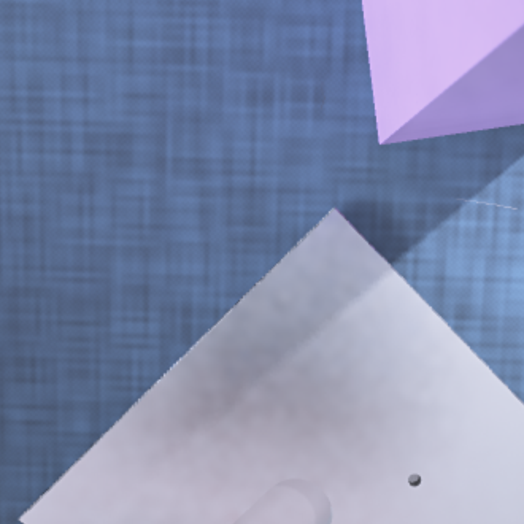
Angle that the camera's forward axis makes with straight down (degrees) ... 2
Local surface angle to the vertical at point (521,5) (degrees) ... 0
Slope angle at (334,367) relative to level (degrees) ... 0
